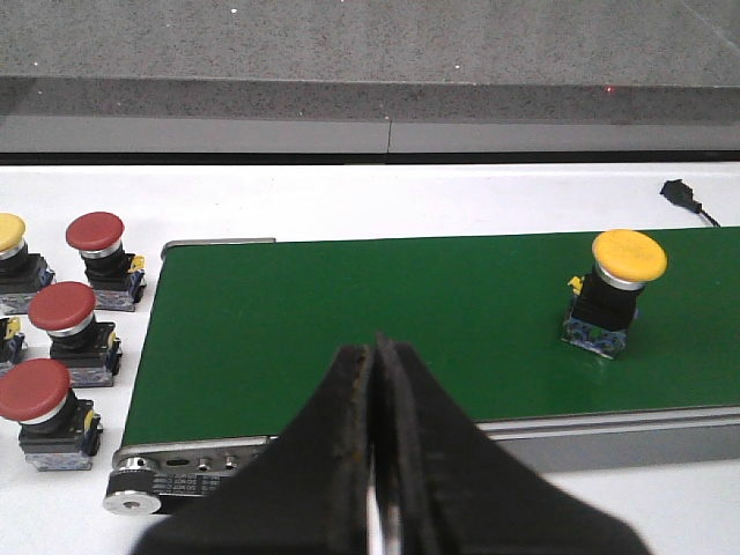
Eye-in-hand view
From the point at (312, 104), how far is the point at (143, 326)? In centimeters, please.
25.2cm
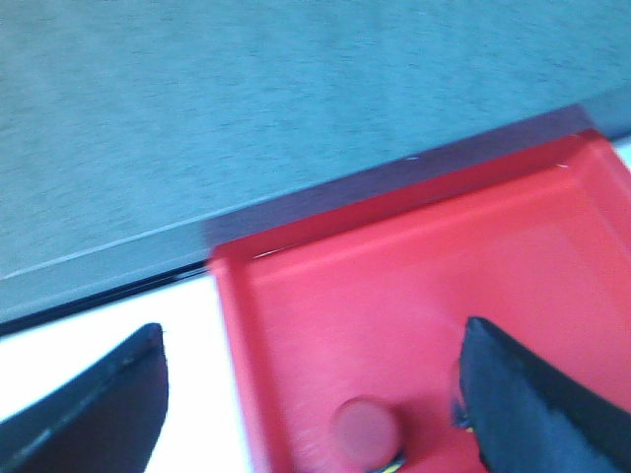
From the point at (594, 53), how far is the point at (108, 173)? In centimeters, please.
36.3cm
